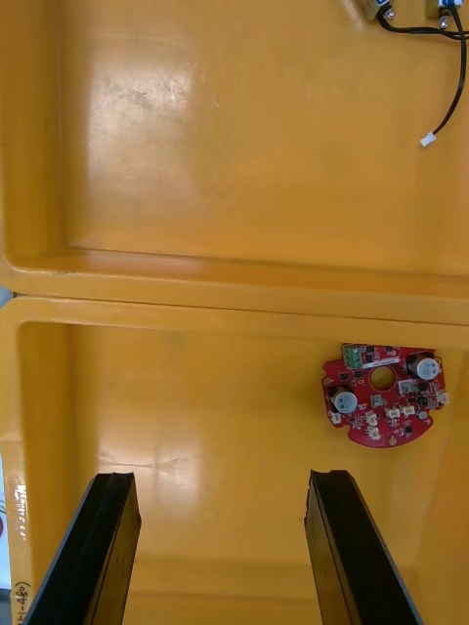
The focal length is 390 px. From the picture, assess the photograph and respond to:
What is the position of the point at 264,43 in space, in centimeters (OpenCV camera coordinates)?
(2.5, -16.5, 24.1)

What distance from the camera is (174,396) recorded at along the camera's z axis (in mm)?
297

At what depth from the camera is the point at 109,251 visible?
0.889ft

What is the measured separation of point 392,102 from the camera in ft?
0.818

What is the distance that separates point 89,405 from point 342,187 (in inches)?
9.76

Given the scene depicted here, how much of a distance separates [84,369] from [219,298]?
0.459 feet

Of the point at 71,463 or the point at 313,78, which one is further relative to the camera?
the point at 71,463

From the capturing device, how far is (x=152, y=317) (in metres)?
0.217

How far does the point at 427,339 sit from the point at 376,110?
5.97 inches

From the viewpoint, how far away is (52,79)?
243 mm

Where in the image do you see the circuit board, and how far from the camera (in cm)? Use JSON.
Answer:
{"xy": [382, 393], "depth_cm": 28.7}

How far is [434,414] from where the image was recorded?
0.303 meters

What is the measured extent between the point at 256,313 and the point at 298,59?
0.167 m

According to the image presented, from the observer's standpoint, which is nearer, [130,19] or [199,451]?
[130,19]

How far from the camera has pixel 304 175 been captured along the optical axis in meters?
0.260

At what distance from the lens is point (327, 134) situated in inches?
10.00

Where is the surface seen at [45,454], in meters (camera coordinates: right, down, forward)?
(-0.126, 0.106, 0.267)

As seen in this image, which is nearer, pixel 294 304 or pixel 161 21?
pixel 294 304
